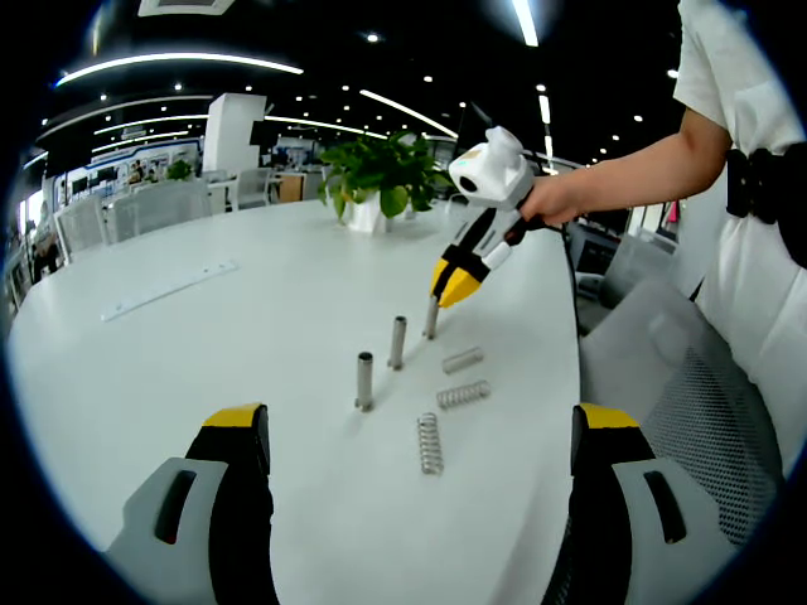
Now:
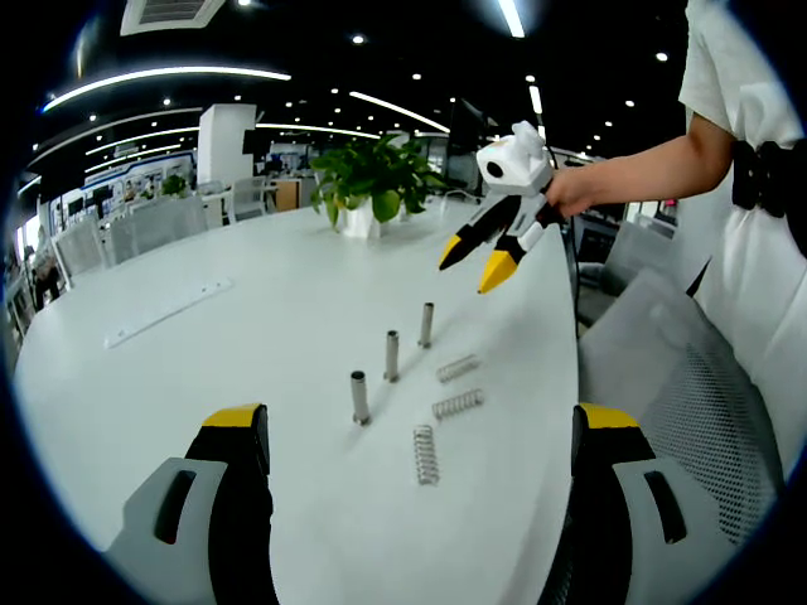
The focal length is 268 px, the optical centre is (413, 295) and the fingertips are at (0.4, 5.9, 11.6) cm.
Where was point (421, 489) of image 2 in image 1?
[424, 478]
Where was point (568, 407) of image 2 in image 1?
[569, 406]
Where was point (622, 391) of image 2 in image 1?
[622, 393]
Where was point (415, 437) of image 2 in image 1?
[419, 426]
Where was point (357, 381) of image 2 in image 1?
[364, 362]
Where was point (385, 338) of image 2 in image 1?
[392, 323]
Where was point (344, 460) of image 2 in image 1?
[346, 446]
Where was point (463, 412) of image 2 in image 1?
[467, 404]
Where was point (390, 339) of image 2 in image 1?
[397, 325]
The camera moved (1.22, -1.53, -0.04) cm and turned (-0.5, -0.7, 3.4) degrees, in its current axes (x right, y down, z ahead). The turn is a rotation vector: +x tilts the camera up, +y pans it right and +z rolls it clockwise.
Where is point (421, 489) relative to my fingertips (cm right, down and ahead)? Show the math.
In image 1: (424, 478)
Lens distortion: too large to triangulate
Depth by eye ~ 16.3 cm
Right of the camera ~ 0.6 cm
Down from the camera ~ 14.6 cm
Offset = (right, down, depth) - fingertips = (0.6, 14.6, 16.3) - (0.4, 5.9, 11.6) = (0.2, 8.7, 4.7) cm
Is that point where the fingertips would close? no
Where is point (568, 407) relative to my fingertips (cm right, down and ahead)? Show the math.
In image 1: (569, 406)
Lens distortion: too large to triangulate
Depth by eye ~ 24.0 cm
Right of the camera ~ 17.0 cm
Down from the camera ~ 12.3 cm
Offset = (right, down, depth) - fingertips = (17.0, 12.3, 24.0) - (0.4, 5.9, 11.6) = (16.6, 6.4, 12.4) cm
Is that point where the fingertips would close? no
